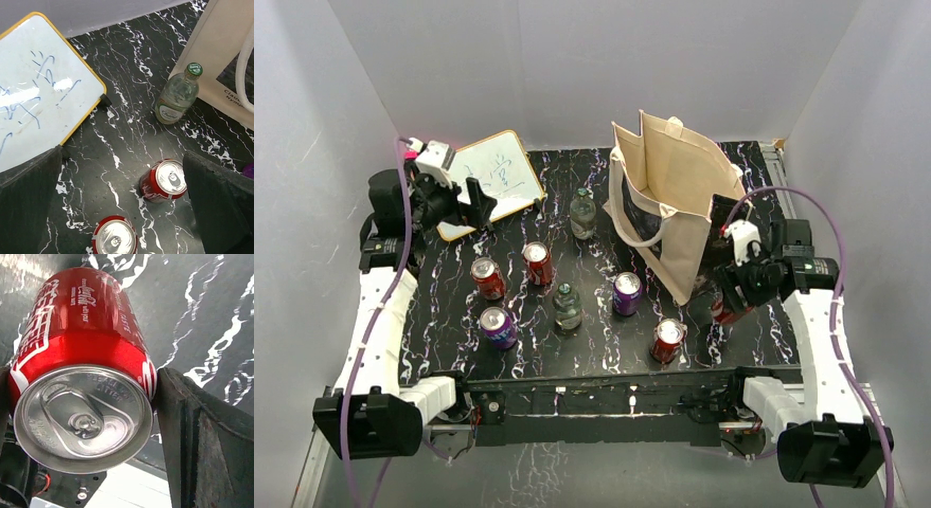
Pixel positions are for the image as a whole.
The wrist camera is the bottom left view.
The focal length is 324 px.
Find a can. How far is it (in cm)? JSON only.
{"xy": [83, 374], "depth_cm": 11.6}
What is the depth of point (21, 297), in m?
0.273
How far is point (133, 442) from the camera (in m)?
0.130
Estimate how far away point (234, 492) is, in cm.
6.5
